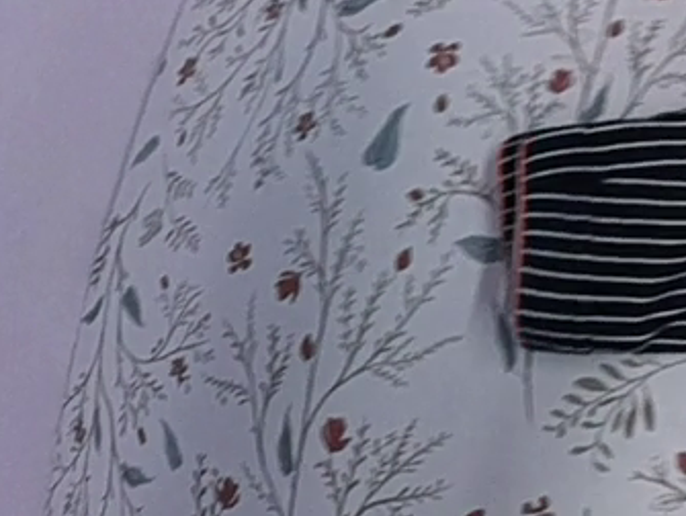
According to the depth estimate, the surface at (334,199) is 32.1 centimeters from the camera.
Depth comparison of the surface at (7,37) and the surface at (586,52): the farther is the surface at (7,37).
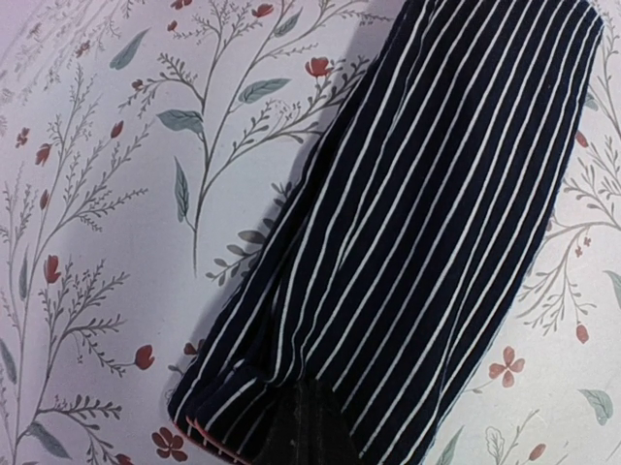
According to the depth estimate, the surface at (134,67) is 15.3 centimeters from the camera.
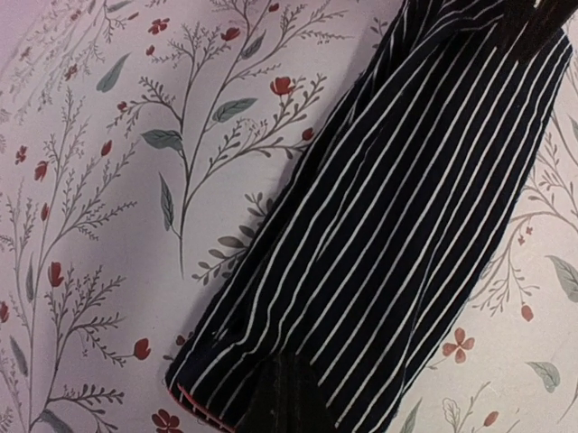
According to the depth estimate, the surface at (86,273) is 13.9 centimeters from the camera.
